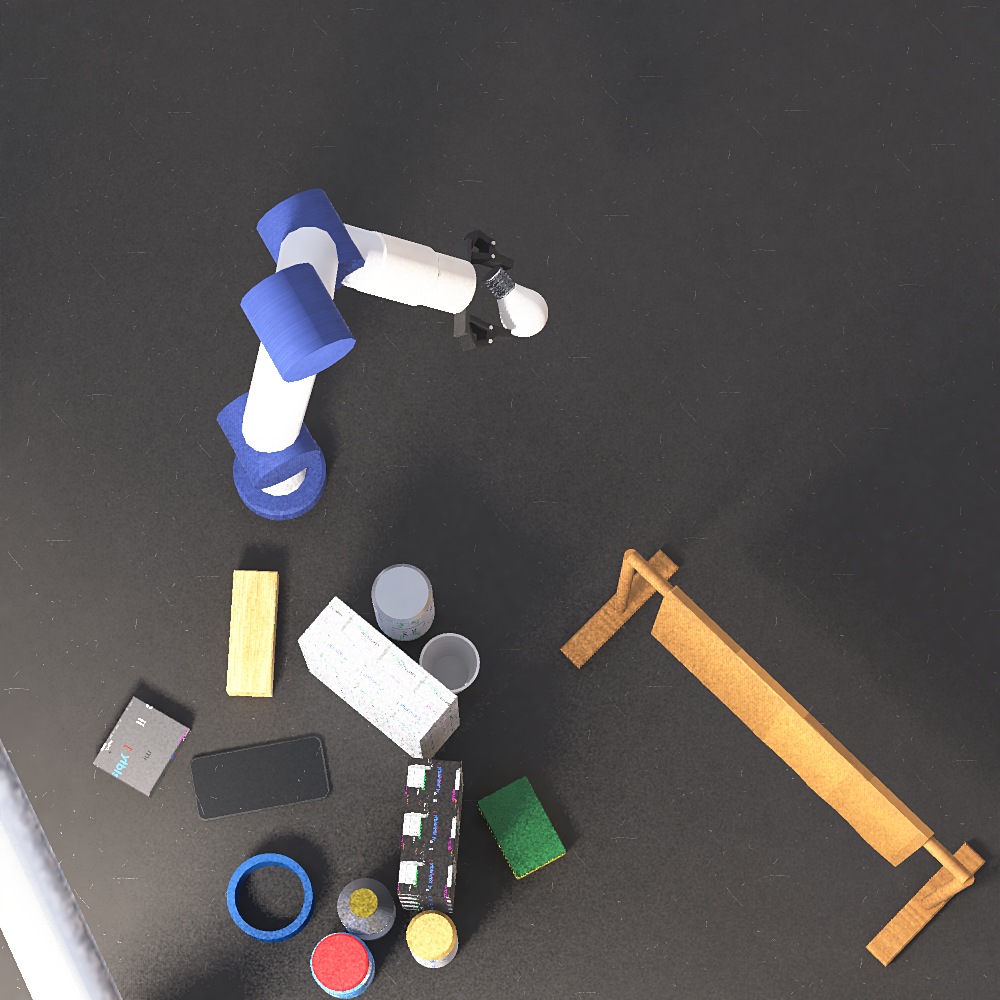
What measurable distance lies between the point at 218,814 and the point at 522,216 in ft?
2.520

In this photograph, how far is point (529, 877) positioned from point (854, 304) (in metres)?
0.753

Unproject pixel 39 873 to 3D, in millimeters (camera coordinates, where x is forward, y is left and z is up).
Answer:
(2853, 424, -344)

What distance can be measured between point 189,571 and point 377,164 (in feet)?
1.712

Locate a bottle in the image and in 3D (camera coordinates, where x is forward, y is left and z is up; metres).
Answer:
[366,909], at (3.259, 0.141, -0.431)

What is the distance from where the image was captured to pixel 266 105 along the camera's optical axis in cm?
359.4

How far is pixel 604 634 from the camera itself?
3.451 meters

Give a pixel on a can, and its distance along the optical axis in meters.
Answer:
[403,602], 3.347 meters

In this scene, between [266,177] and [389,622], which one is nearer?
[389,622]

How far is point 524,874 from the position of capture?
3.381 meters

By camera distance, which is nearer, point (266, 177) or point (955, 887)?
point (955, 887)

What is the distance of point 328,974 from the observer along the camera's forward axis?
3.269 m

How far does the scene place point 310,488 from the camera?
3.463 m

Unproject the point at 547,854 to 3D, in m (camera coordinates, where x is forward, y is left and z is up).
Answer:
(3.385, -0.052, -0.388)

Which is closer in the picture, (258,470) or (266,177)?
(258,470)

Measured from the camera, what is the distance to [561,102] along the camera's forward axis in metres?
3.595

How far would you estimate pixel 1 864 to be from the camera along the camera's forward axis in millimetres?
2858

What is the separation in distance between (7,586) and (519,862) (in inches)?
25.74

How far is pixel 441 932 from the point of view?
3.260 m
